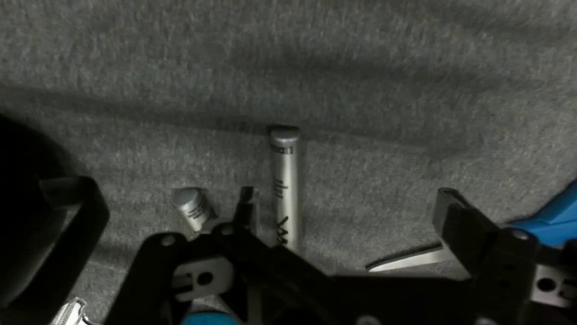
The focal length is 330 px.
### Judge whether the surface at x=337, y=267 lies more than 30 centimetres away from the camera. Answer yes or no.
no

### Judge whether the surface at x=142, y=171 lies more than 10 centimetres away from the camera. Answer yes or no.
yes

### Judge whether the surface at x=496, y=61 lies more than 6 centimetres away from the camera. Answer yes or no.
yes

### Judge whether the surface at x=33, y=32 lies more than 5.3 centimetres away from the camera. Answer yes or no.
yes

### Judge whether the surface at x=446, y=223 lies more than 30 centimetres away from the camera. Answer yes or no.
no

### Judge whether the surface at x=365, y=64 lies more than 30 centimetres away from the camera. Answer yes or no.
no

